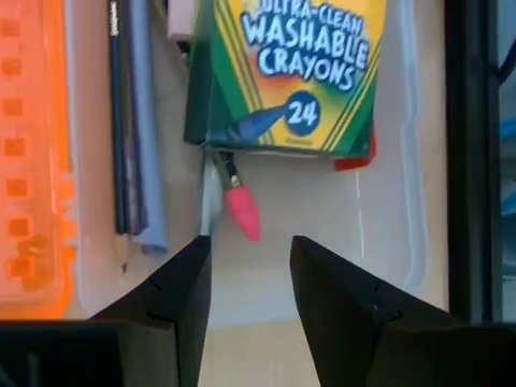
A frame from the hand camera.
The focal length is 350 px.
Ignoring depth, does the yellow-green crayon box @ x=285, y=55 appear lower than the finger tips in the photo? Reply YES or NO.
NO.
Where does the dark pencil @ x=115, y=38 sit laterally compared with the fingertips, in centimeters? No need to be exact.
5 cm to the left.
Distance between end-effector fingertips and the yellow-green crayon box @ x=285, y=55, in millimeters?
approx 76 mm
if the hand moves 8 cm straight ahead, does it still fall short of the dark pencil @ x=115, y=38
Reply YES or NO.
NO
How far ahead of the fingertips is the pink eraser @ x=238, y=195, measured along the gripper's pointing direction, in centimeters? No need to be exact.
5 cm from the fingertips.
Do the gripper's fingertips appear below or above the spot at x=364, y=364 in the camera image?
In the camera image, the gripper's fingertips are above the spot at x=364, y=364.
